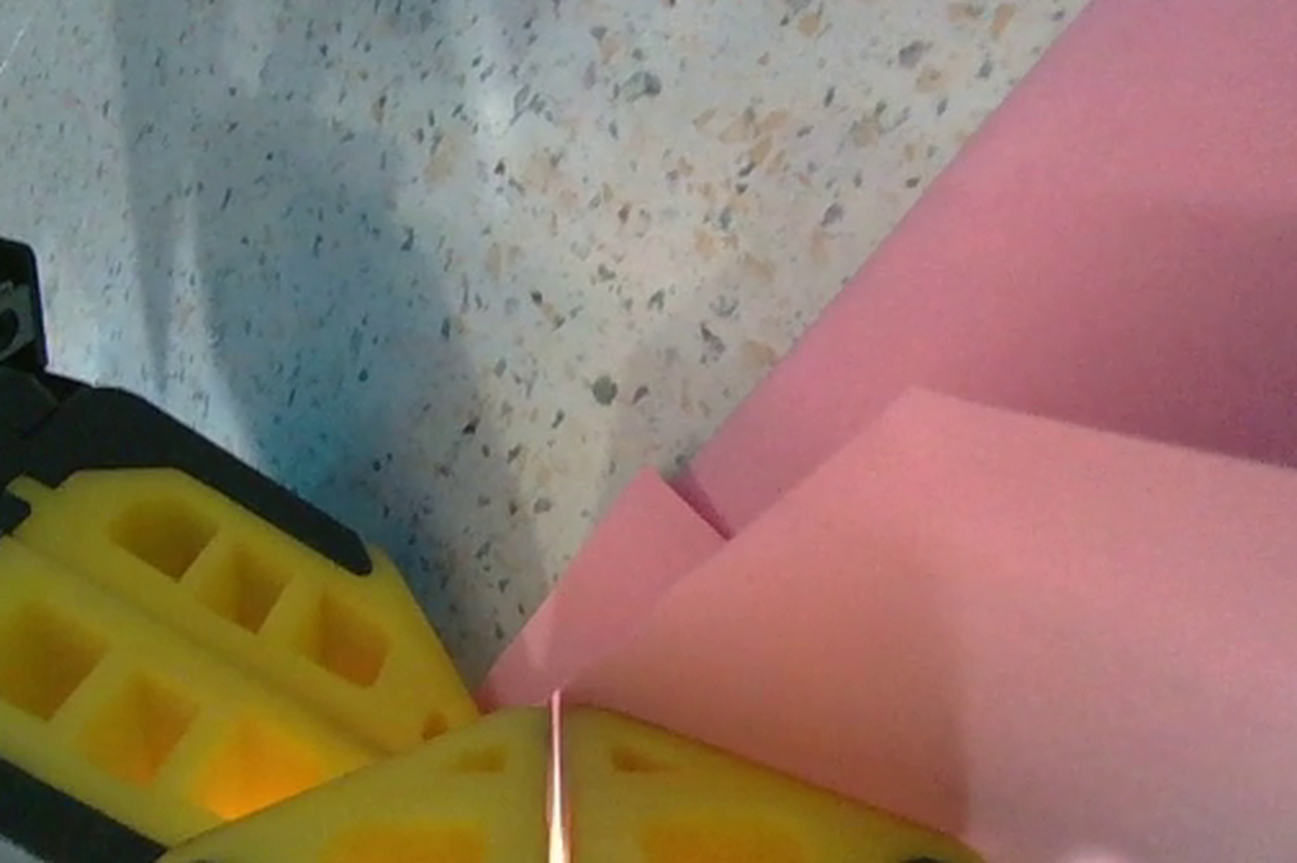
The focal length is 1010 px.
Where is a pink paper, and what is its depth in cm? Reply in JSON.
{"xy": [1059, 643], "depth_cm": 5.8}
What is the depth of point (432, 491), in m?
0.14
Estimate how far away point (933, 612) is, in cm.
6.3
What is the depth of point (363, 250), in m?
0.16
